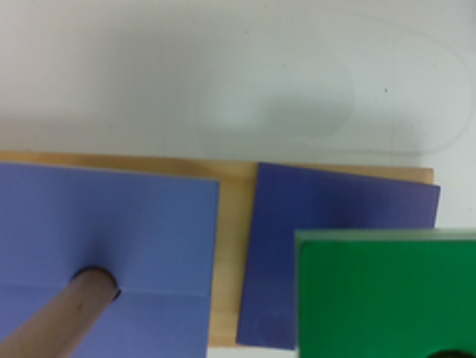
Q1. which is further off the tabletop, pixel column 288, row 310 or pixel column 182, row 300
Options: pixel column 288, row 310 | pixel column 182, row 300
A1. pixel column 182, row 300

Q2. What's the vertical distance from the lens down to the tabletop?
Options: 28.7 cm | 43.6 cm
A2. 28.7 cm

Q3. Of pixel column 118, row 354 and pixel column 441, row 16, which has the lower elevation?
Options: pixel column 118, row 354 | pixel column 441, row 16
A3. pixel column 441, row 16

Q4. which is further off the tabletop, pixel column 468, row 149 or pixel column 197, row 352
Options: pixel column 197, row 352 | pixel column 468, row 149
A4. pixel column 197, row 352

